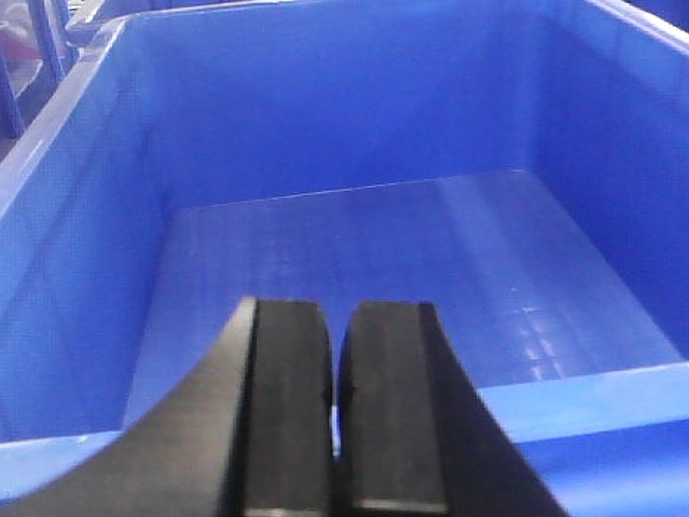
Q1. depth from camera for the spot at (275, 271)
Answer in centimeters. Roughly is fine.
A1. Around 49 cm.

Q2. depth from camera for the spot at (440, 498)
Answer in centimeters. Roughly is fine.
A2. Around 8 cm.

Q3. depth from camera for the spot at (573, 482)
Answer in centimeters. Roughly is fine.
A3. Around 17 cm.

Q4. depth from camera for the spot at (682, 415)
Answer in centimeters. Roughly is fine.
A4. Around 16 cm.

Q5. depth from camera for the spot at (337, 79)
Answer in centimeters. Roughly is fine.
A5. Around 53 cm.

Q6. depth from camera for the spot at (462, 384)
Answer in centimeters. Roughly is fine.
A6. Around 10 cm.

Q7. Measure how far the spot at (682, 415) and the spot at (374, 55) are from each other. Answer in centimeters. Roughly is fine.
A7. 41 cm or so.

